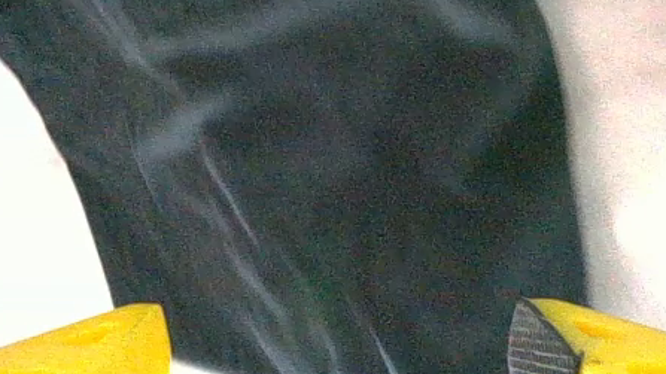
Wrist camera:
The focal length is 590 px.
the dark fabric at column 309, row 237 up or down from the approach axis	down
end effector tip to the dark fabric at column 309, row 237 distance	0.110 meters
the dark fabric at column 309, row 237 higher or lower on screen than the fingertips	higher
